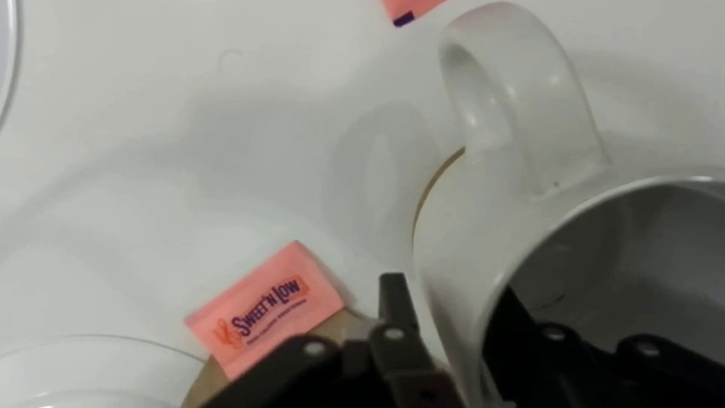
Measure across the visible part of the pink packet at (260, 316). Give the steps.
Real span ≈ 6.4 cm
Edges: (209, 353), (325, 269)
Span in pixels = √((325 − 209)² + (353 − 269)²) = 143 px
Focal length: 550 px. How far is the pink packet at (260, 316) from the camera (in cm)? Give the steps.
Depth = focal length × real span / span in pixels = 550 × 6.4 / 143 = 24.6 cm
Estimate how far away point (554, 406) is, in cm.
11.3
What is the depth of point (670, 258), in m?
0.178
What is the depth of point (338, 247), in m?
0.232
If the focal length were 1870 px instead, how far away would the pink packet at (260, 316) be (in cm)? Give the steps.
Depth = focal length × real span / span in pixels = 1870 × 6.4 / 143 = 83.7 cm
